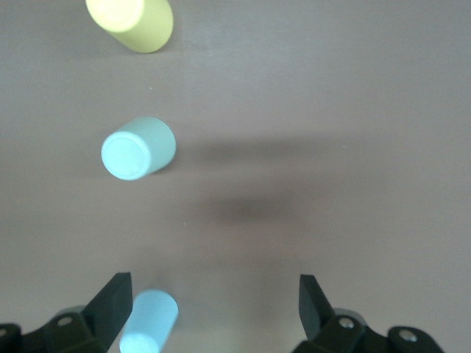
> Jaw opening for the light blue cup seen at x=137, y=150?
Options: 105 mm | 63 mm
63 mm
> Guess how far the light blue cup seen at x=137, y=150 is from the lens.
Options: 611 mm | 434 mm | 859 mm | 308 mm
308 mm
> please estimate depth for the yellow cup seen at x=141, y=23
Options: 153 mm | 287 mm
287 mm
